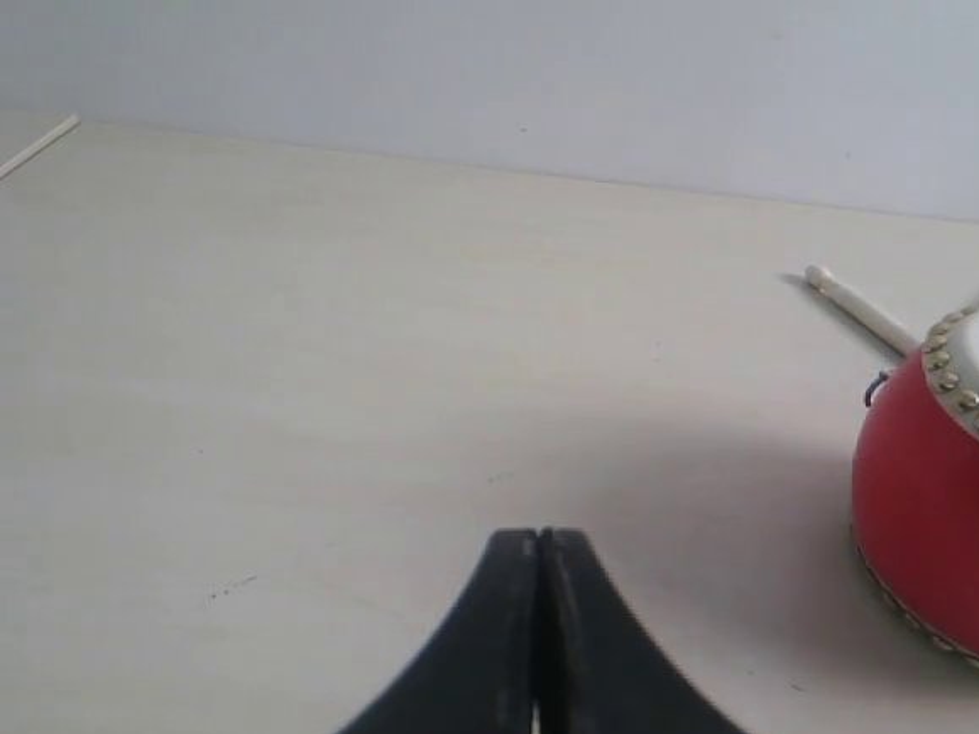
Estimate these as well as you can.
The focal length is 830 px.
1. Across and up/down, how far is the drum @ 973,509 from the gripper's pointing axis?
Right 5.8 inches and down 2.9 inches.
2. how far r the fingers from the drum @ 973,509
8.8 inches.
